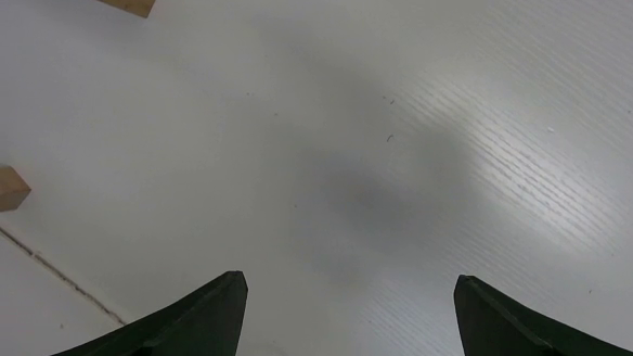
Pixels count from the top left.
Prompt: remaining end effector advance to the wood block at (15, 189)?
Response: 19.6 cm

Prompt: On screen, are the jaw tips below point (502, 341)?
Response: No

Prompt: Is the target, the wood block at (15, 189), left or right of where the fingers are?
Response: Left

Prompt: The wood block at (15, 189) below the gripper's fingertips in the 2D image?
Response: No

